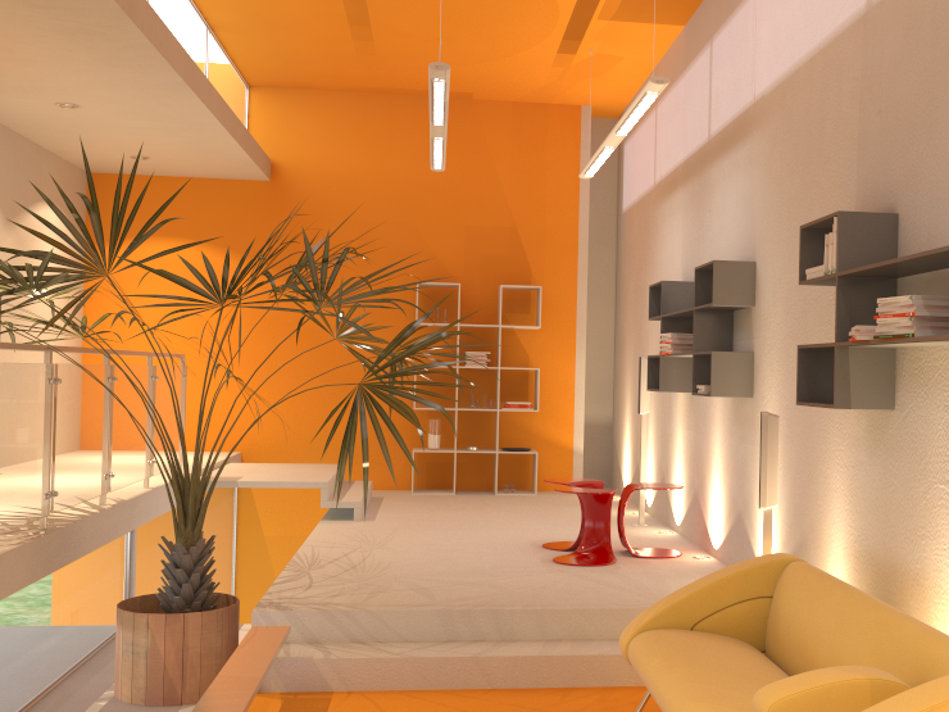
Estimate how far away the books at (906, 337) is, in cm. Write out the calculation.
Endpoints: (873, 338), (947, 334)
Physical size ≈ 25.8 cm
Apparent size = √((947 − 873)² + (338 − 334)²) = 74 px
Focal length ≈ 1140 px
Depth = focal length × physical size ÷ apparent size = 1140 × 25.8 ÷ 74 = 397.5 cm
